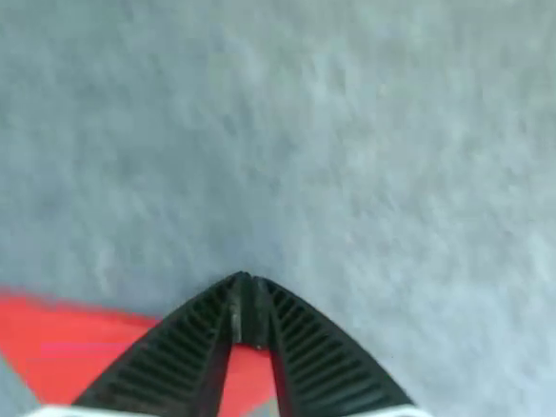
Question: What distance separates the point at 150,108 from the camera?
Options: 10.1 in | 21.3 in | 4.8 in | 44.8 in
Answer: 4.8 in

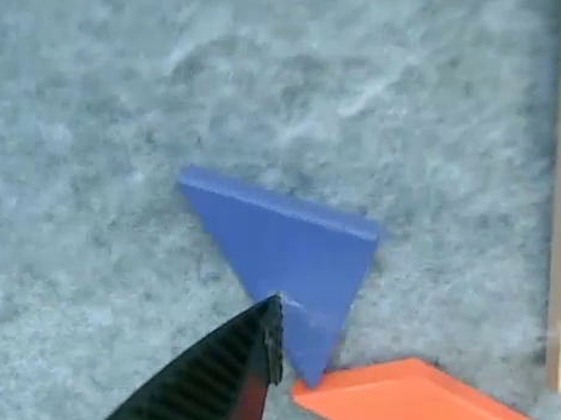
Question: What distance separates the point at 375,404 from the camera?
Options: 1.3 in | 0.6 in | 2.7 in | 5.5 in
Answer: 5.5 in

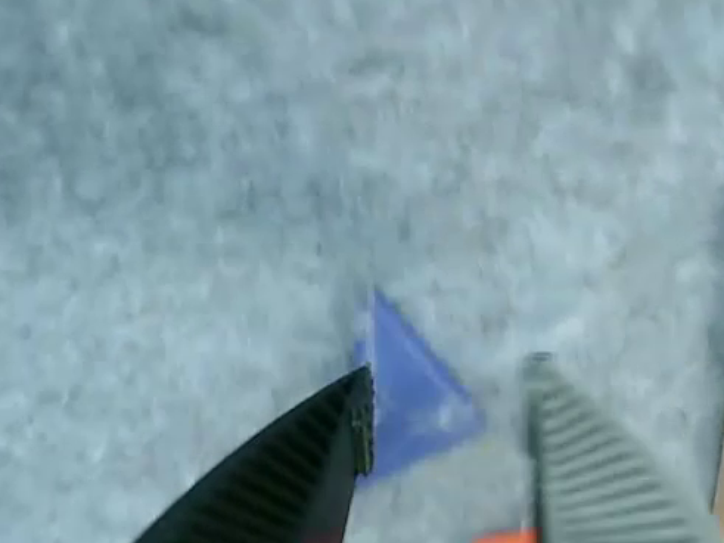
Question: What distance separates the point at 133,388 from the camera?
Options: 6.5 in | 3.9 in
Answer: 6.5 in

